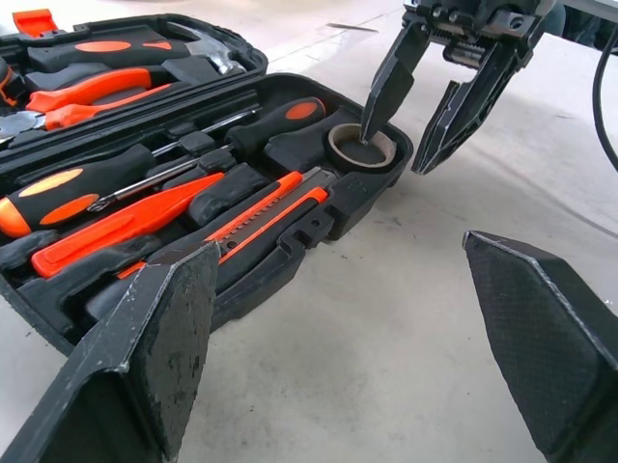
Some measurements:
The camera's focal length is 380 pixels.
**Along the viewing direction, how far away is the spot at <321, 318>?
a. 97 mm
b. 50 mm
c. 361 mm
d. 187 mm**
d

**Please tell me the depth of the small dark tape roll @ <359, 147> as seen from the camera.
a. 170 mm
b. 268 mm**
b

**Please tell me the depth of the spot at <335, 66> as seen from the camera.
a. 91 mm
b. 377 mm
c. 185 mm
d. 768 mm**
b

